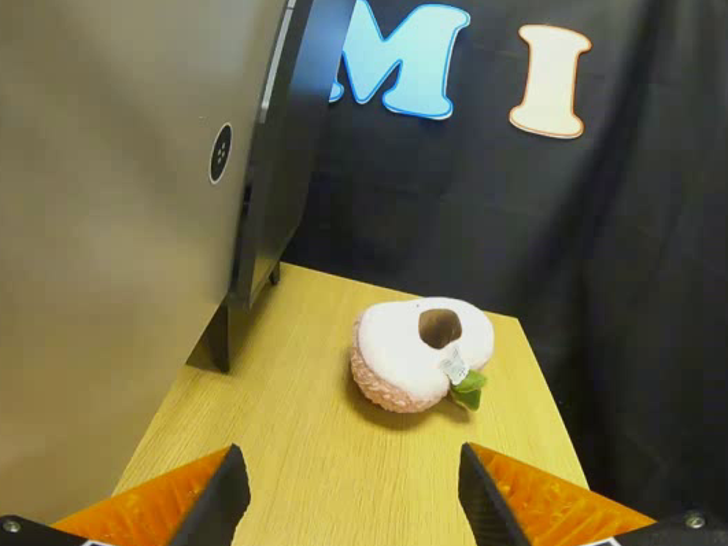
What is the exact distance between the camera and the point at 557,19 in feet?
2.464

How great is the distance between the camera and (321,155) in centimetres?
80.8

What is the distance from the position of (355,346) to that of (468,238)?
19.20 inches

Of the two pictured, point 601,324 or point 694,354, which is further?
point 601,324

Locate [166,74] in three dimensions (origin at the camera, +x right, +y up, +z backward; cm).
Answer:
(-8.6, 9.8, -16.0)

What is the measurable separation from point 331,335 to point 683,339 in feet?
2.111

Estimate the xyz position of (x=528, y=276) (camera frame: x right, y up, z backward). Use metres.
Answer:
(0.351, -0.010, -0.894)

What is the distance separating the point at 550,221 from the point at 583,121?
10.19 inches

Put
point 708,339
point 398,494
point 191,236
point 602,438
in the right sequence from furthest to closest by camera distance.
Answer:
point 602,438
point 708,339
point 398,494
point 191,236

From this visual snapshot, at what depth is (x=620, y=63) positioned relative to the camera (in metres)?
0.762

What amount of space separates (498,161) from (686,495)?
84.0cm

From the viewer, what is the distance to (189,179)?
236 millimetres

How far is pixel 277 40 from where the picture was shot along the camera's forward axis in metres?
0.305

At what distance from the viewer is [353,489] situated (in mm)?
356

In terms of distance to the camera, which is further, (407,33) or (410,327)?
(407,33)

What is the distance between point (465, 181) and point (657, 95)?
1.703ft

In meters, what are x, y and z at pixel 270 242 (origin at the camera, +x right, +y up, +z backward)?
(-0.099, 0.037, -0.459)

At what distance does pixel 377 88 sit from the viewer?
0.772m

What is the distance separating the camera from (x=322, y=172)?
81.8 cm

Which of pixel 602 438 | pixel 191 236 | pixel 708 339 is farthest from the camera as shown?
pixel 602 438

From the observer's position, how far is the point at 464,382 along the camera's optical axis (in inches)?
18.01

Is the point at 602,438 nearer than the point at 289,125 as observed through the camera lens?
No

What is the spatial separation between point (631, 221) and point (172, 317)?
2.868ft
